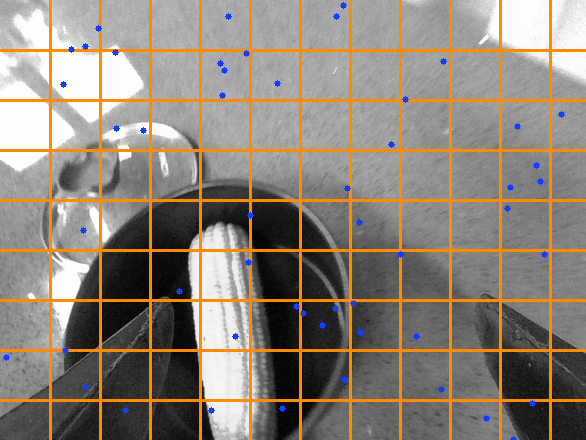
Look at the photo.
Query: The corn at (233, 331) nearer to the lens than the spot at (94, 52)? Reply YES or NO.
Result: YES
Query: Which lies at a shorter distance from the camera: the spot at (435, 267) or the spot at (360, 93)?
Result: The spot at (435, 267) is in front.
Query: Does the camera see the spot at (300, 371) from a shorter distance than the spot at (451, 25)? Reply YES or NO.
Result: YES
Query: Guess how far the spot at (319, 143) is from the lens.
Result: The spot at (319, 143) sits about 36.7 cm away.
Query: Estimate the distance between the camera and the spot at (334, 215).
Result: The spot at (334, 215) sits about 32.3 cm away.
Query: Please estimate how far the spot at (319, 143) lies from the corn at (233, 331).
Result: Just about 21.1 cm.
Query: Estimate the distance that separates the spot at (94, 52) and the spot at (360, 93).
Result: About 39.9 cm apart.
